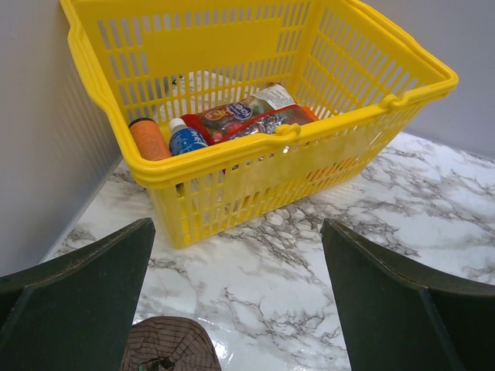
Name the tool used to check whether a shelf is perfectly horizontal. A spirit level
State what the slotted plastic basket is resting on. A marble-patterned surface
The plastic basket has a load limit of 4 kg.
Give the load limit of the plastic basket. 4 kg
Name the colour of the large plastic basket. Yellow
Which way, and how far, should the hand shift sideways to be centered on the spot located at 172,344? left: 67 mm
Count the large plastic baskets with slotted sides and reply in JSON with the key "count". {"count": 1}
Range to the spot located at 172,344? 285 mm
